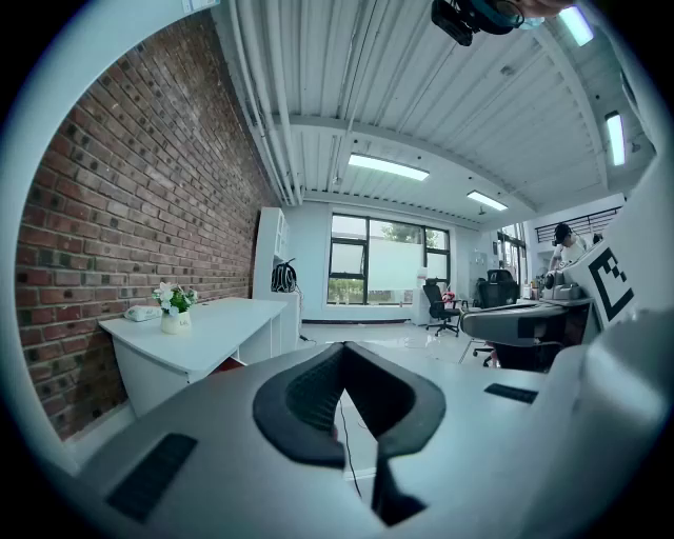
farther of the desk seen at (200, 338) and point (443, 154): Point (443, 154).
point-to-point distance point (368, 245)–the desk seen at (200, 338): 369 cm.
distant one of point (291, 212), point (442, 214): Point (442, 214).
far object point (271, 177) vs point (368, 245): Point (368, 245).
depth of point (238, 267): 160 cm.
range point (442, 214) to point (291, 212): 403 cm.
